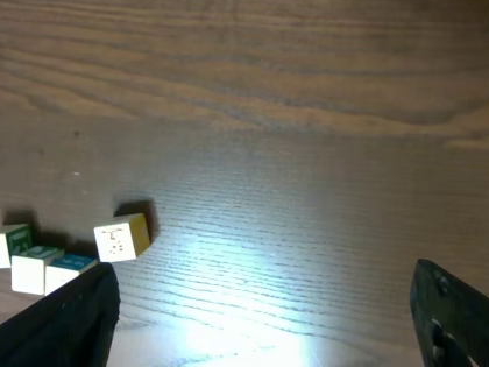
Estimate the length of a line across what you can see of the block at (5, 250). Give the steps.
True size ≈ 2.9 cm
Edge pixels: (2, 232), (8, 267)
Apparent size = √((8 - 2)² + (267 - 232)²) = 36 px
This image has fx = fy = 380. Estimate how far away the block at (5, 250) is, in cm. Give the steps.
Depth = focal length · true size / apparent size = 380 · 2.9 / 36 = 30.6 cm
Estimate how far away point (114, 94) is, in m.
0.317
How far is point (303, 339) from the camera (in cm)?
31.4
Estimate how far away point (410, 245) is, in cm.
29.4
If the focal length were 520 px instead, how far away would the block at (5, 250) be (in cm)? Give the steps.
Depth = focal length · true size / apparent size = 520 · 2.9 / 36 = 41.9 cm
